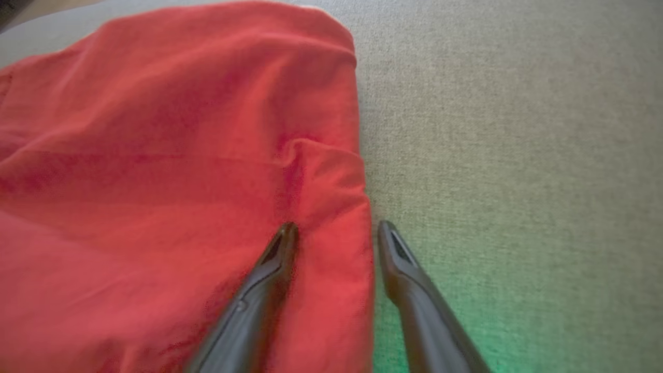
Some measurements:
Q1. distance point x=585, y=122 and point x=508, y=276
Measure in mm. A rough figure will do. Tell me briefly.
A1. In the real scene, point x=585, y=122 and point x=508, y=276 are separated by 84 mm, point to point.

Q2. camera to point x=429, y=67 distance pls
Measure in mm. A rough figure will do. Tell me briefly.
A2. The distance between the lens and point x=429, y=67 is 144 mm.

Q3. How far is point x=585, y=144 from me, looking through this camera? Measure in mm. A rough figure will do. Tell me briefly.
A3. Point x=585, y=144 has a depth from the camera of 109 mm.

Q4. What's the distance to point x=598, y=286 from the camera position? Measure in mm. A rough figure will do. Tell me briefly.
A4. The distance from the camera to point x=598, y=286 is 89 mm.

Q5. Depth to point x=508, y=276, please. Measure in mm. A rough figure will do. Tell me briefly.
A5. Looking through the camera, point x=508, y=276 is about 96 mm away.

